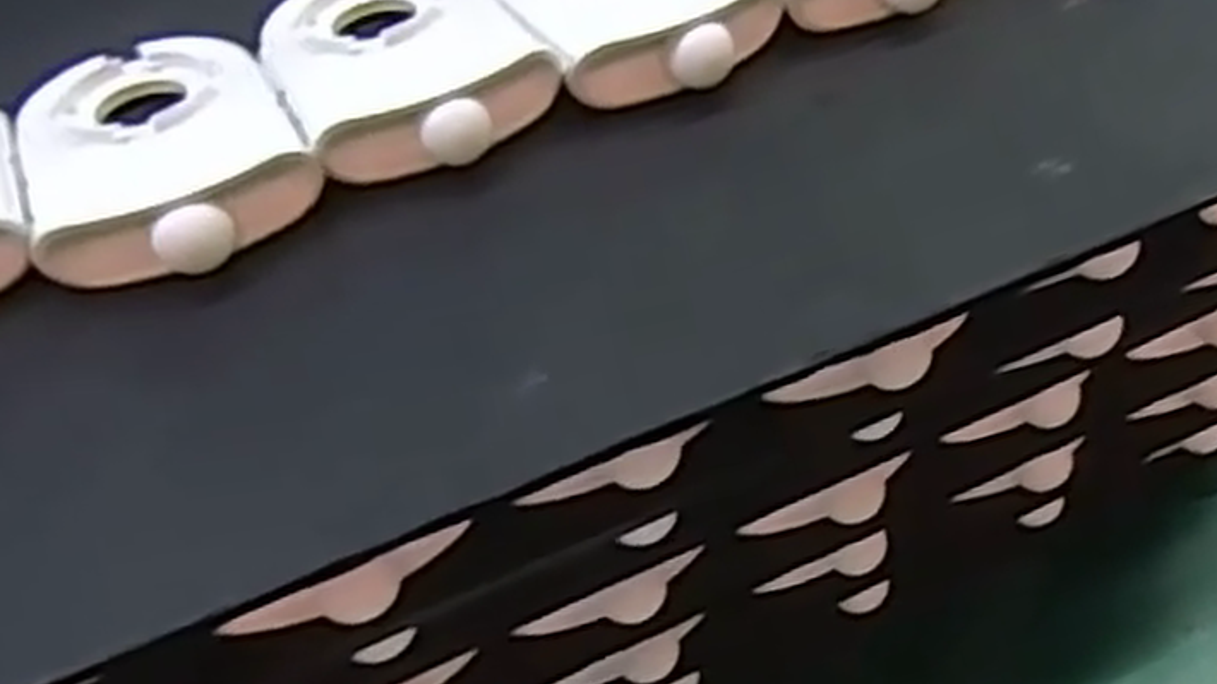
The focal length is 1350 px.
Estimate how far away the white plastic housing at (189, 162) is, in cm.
30.4
